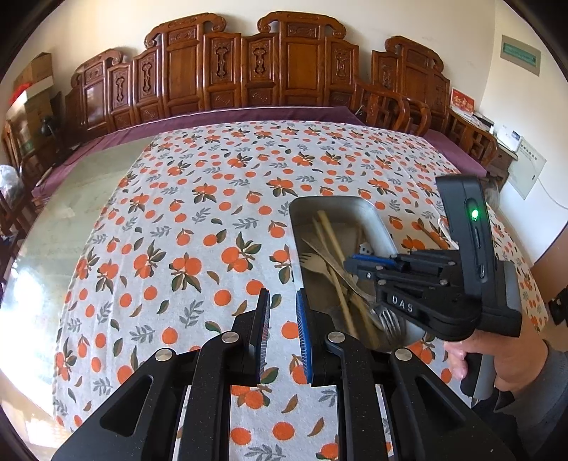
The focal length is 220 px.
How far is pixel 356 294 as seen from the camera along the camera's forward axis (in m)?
0.248

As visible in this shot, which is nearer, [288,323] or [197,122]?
[288,323]

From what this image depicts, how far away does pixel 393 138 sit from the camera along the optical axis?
616mm

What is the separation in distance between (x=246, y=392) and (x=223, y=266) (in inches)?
6.27

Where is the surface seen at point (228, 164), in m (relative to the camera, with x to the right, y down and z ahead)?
(-0.119, -0.166, 0.438)

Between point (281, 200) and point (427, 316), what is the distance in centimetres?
29.2

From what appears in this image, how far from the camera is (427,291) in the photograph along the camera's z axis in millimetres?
131

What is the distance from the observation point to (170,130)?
2.876ft

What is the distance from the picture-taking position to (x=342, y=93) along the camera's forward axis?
1.078 meters

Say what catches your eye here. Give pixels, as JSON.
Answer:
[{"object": "cream wall", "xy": [472, 25]}]

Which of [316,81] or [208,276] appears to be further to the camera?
[316,81]

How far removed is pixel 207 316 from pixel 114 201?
13.72 inches

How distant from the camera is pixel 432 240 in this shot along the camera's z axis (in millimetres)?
323

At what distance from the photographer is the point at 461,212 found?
9.4cm

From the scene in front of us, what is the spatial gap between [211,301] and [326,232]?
184 mm

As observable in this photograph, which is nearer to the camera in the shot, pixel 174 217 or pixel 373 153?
pixel 174 217

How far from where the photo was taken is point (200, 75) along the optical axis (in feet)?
3.056

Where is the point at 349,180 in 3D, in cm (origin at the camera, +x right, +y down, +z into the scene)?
(13.3, -12.3, 41.6)
